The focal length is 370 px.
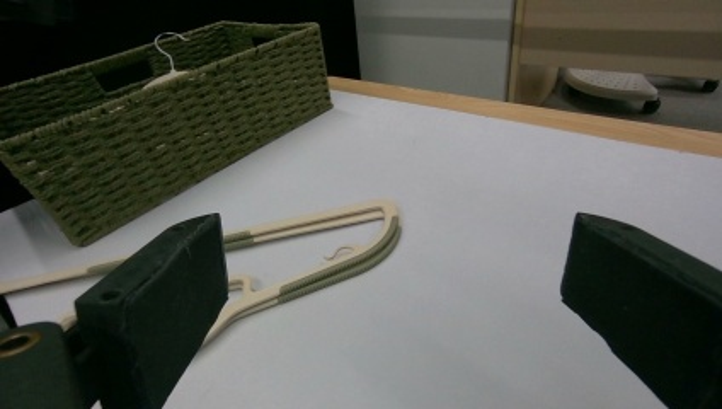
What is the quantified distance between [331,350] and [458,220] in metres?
0.16

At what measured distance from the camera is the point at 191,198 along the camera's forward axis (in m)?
0.42

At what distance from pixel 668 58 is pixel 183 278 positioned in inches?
59.98

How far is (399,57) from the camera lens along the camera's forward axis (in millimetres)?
1658

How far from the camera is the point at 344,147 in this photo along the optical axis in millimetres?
466

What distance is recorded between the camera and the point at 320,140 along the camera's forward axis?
1.611ft

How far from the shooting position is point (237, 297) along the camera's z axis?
29.1 centimetres

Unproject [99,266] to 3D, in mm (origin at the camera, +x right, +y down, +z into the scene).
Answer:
(-239, 57, 337)

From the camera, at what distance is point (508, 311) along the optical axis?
247 mm

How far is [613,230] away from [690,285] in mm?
18

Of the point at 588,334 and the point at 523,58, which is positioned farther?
the point at 523,58

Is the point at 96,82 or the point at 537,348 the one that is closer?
the point at 537,348

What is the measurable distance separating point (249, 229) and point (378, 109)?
28.5 cm

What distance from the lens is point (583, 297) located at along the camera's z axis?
87 millimetres

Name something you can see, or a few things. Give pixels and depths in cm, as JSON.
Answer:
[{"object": "basket", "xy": [186, 103], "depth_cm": 40.8}]

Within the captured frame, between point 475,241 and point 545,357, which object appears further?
point 475,241

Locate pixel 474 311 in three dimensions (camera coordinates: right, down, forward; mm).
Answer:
(77, 73, 251)

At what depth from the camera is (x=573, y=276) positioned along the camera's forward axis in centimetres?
8.9
